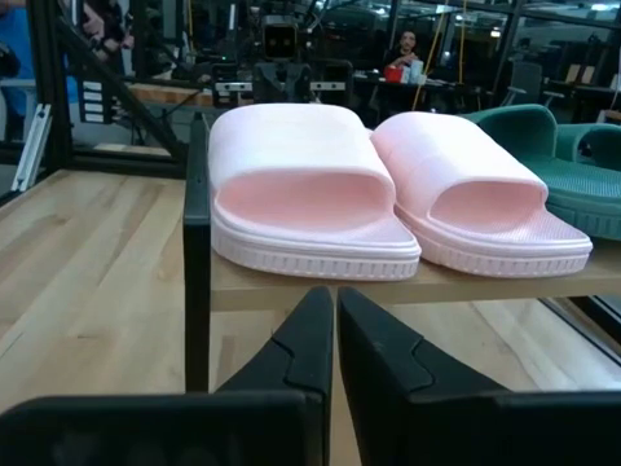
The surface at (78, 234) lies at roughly 0.521 meters from the camera.
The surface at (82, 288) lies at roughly 0.423 meters from the camera.
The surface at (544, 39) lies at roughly 4.184 meters from the camera.
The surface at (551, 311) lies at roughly 0.497 meters from the camera.
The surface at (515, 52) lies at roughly 4.371 meters from the camera.
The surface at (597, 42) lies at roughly 3.851 meters from the camera.
